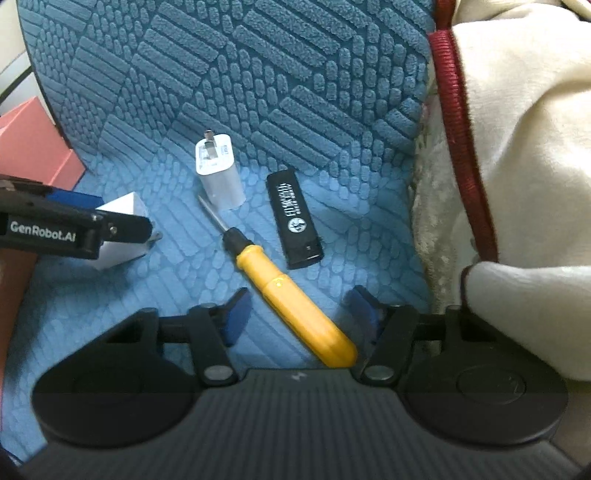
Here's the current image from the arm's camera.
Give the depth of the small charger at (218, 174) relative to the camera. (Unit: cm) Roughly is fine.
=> Looks like 18 centimetres.
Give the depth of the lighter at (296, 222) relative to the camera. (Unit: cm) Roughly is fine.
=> Looks like 19 centimetres.
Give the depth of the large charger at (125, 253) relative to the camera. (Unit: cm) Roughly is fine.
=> Looks like 18 centimetres.
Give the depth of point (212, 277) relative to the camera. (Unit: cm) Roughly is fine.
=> Looks like 18 centimetres.
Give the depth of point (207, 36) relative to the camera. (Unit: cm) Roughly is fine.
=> Looks like 15 centimetres.
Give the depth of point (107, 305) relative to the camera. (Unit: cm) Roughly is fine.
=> Looks like 17 centimetres.
